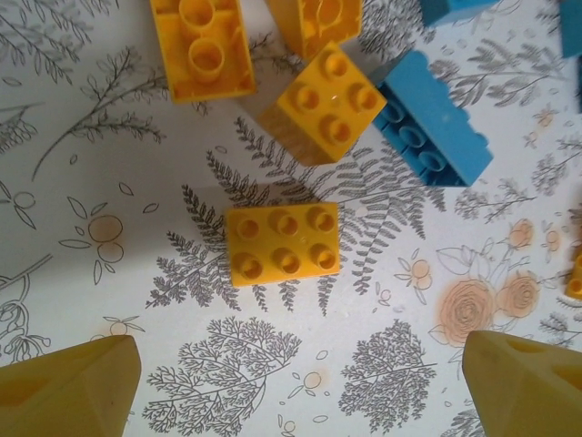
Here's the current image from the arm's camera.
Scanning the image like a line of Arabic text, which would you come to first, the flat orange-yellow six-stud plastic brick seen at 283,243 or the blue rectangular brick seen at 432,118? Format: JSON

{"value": "the blue rectangular brick"}

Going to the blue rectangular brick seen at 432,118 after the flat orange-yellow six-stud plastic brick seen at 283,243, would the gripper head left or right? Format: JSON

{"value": "right"}

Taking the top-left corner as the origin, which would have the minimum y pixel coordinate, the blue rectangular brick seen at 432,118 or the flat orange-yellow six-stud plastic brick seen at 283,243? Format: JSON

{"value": "the blue rectangular brick"}

